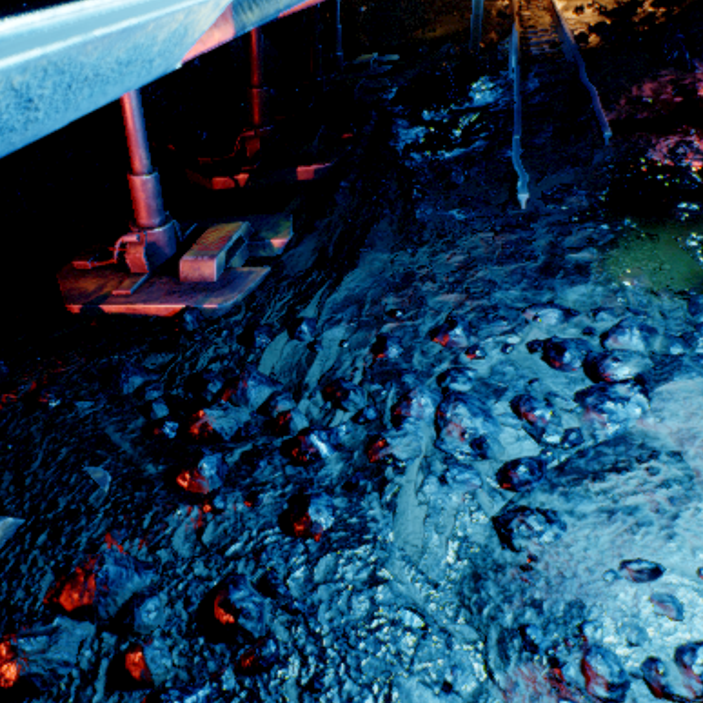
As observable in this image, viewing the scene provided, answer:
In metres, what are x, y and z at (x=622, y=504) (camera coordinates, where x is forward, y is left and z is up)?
(2.71, -1.13, -0.65)

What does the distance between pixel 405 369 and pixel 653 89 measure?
6.08 metres

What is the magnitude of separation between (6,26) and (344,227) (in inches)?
197

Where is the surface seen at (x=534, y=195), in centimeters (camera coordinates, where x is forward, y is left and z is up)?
(564, -164, 145)

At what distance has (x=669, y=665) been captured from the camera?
2103 millimetres

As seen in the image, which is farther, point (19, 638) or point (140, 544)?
point (140, 544)

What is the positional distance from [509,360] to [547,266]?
1.19 m

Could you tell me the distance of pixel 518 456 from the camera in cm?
307

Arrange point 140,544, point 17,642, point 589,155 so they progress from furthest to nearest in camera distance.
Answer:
point 589,155 > point 140,544 > point 17,642

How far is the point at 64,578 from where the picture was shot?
2400 mm

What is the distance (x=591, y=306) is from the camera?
13.3ft

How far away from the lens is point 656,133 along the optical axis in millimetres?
6565

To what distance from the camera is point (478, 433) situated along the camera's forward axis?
3115mm

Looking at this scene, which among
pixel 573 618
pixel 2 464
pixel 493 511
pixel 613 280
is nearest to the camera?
pixel 573 618

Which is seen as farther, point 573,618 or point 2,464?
point 2,464

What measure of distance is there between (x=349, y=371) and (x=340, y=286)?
41.0 inches

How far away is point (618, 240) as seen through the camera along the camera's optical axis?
4.72 m

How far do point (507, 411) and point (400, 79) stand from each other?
30.7 feet

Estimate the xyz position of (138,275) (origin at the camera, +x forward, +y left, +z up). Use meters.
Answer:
(4.82, 1.86, 0.66)

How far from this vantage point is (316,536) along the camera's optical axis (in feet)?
8.44

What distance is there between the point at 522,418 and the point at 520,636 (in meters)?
1.22

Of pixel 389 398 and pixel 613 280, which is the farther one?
pixel 613 280

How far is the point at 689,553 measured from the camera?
246 cm
